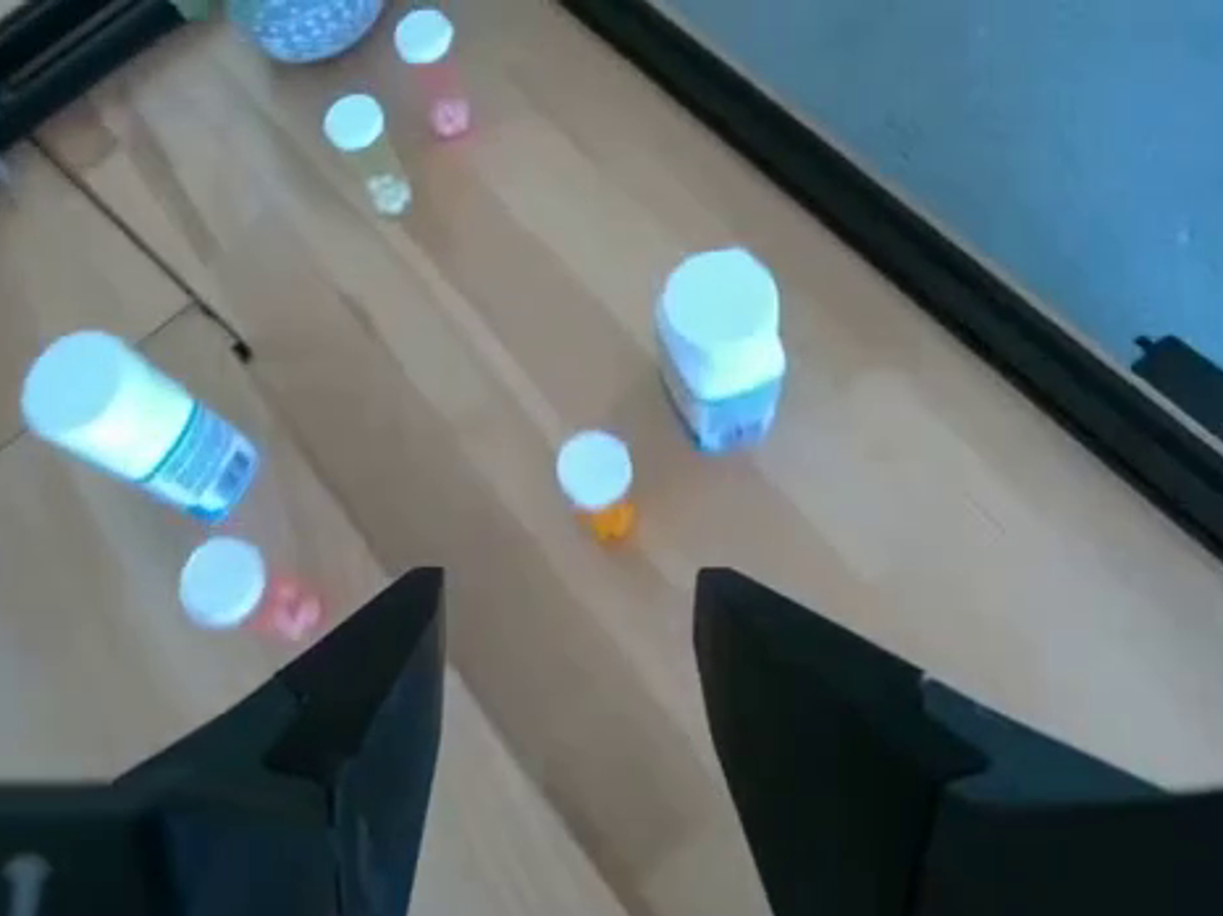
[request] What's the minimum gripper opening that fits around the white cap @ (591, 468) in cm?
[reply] ~2.6 cm
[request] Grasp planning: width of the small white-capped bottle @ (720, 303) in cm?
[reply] ~4.0 cm
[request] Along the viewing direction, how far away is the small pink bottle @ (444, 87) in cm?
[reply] ~42.8 cm
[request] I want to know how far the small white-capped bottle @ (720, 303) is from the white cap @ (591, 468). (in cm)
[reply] ~7.3 cm
